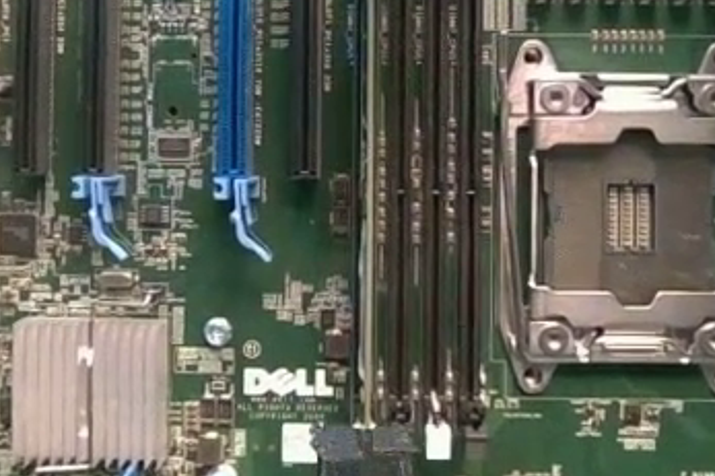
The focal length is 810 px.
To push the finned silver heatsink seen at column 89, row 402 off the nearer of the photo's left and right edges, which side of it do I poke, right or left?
right
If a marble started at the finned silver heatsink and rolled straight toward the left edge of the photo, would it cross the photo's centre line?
no
